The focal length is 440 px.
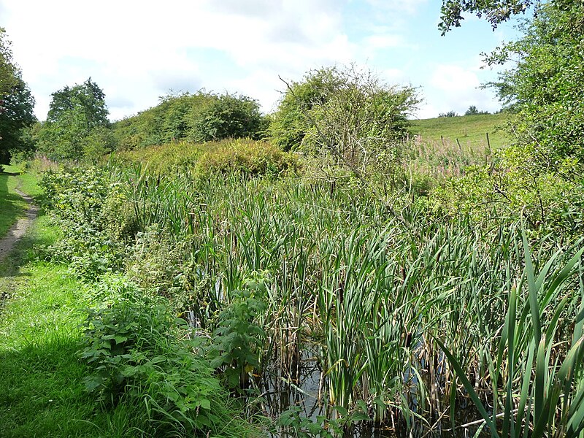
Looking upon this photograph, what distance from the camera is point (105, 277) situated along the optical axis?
5.16m

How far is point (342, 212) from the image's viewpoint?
18.7 ft

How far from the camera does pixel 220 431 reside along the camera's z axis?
2943 mm

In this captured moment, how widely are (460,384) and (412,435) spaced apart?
60cm

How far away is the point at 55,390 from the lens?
3318mm

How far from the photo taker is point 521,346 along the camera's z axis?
99.9 inches

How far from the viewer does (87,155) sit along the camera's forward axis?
17172 mm

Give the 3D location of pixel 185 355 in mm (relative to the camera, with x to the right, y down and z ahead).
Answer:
(-788, 1008, 3270)

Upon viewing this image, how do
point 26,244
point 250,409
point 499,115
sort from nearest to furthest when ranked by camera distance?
point 250,409, point 26,244, point 499,115

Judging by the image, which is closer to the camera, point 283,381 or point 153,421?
point 153,421

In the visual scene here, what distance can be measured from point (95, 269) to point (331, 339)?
3915 millimetres

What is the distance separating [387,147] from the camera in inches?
364

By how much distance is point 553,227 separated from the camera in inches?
175

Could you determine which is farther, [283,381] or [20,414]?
[283,381]

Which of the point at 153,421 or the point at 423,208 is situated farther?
the point at 423,208

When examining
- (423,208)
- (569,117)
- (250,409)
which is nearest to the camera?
(250,409)

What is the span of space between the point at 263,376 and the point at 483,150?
1184cm

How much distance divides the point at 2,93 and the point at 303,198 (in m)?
12.7

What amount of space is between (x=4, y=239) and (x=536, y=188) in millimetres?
8914

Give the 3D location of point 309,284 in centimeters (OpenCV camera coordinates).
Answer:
(16, 63, 427)

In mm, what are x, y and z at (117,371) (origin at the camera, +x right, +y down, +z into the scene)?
(-1240, 1085, 3148)

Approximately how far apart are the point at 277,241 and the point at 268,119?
17.5 meters

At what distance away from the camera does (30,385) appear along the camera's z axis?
3412 millimetres
